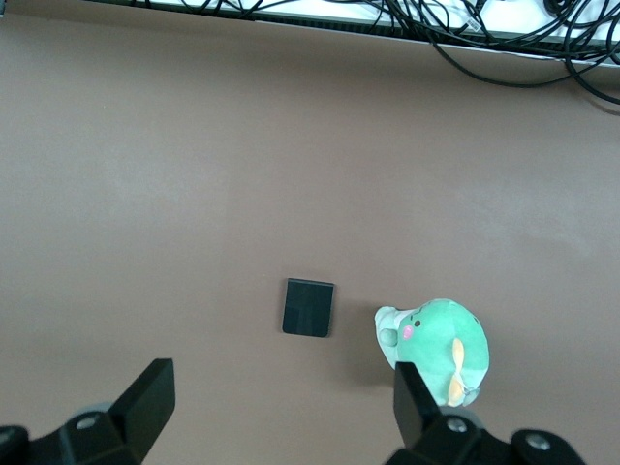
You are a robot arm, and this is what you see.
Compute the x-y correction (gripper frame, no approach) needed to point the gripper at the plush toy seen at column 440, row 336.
right: 6.1 inches, down: 3.3 inches
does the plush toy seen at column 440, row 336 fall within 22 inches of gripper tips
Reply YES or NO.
YES
